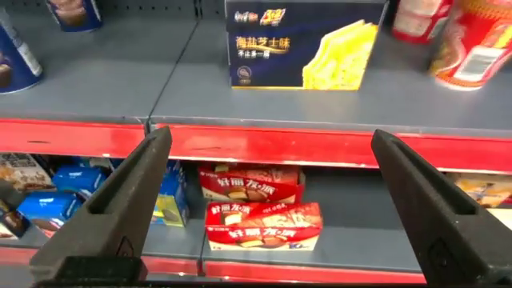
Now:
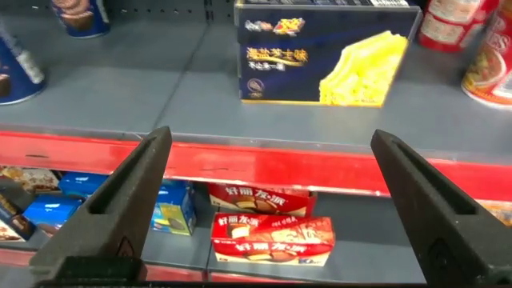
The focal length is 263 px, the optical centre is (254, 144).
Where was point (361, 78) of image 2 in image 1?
[339, 63]
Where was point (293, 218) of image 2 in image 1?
[282, 205]
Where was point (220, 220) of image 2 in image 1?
[213, 209]
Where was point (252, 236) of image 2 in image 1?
[244, 222]
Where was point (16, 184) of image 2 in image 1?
[7, 183]
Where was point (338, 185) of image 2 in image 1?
[321, 160]
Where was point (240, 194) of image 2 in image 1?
[231, 184]
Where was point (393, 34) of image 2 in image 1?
[366, 22]
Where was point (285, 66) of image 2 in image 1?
[271, 53]
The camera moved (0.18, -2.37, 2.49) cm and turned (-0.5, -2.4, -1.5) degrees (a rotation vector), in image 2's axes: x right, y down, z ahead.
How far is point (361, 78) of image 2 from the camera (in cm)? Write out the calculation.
Same point in image 1: (339, 63)
Lens distortion: small
Corrected for the turn = (339, 63) rotated by (0.5, 2.4, 1.5) degrees = (354, 62)
Disparity in y = 62 − 78 = -16 px
Pixels from centre = 62 − 144 = -82 px
Depth = (focal length × move down − pixels from centre × move ahead) / disparity = (263 × (-2.37) − (-82) × 2.49) / (-16) = (-623.31 − (-204.18)) / (-16) = -419.13 / (-16) = 26.2 cm
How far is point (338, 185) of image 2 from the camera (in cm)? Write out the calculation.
Same point in image 1: (321, 160)
Lens distortion: small
Corrected for the turn = (321, 160) rotated by (0.5, 2.4, 1.5) degrees = (332, 160)
Disparity in y = 160 − 185 = -25 px
Pixels from centre = 160 − 144 = 16 px
Depth = (focal length × move down − pixels from centre × move ahead) / disparity = (263 × (-2.37) − 16 × 2.49) / (-25) = (-623.31 − 39.84) / (-25) = -663.15 / (-25) = 26.5 cm
